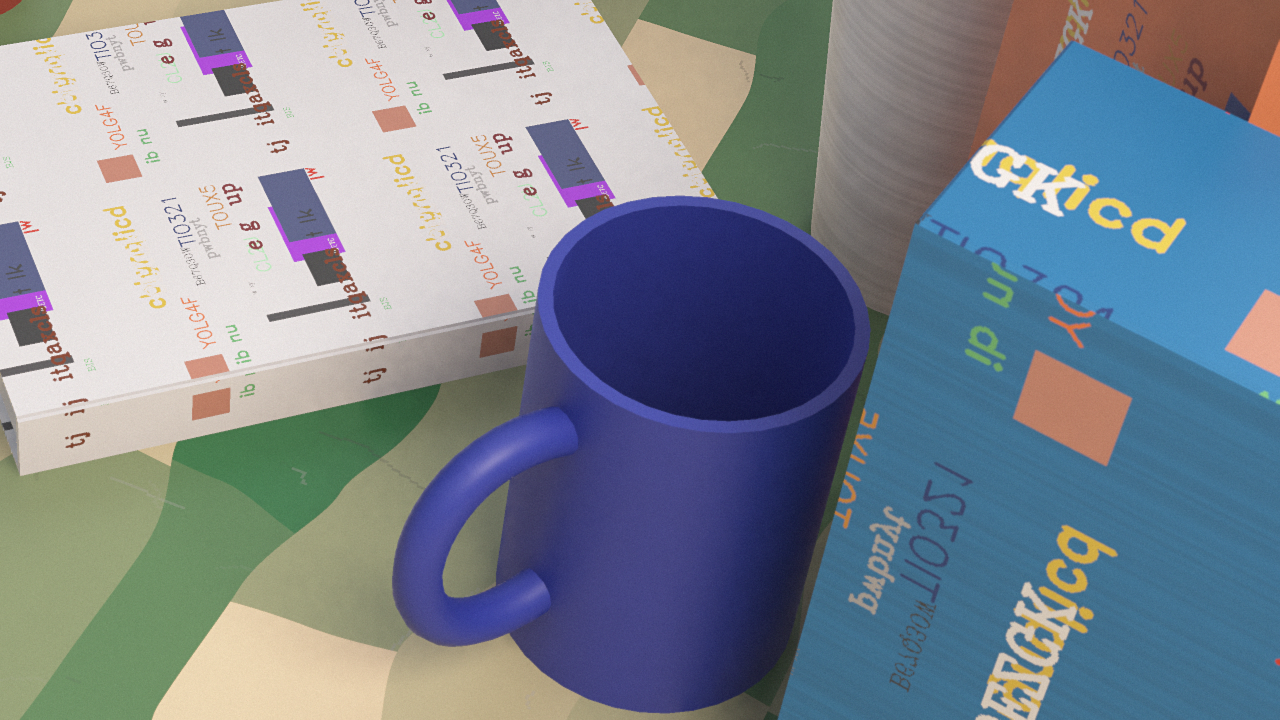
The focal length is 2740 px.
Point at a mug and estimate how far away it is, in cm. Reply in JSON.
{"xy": [637, 494], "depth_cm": 52.8}
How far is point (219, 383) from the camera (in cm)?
60.2
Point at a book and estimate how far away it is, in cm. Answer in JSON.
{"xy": [296, 207], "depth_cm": 64.1}
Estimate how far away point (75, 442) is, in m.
0.596
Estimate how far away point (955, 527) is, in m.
0.476
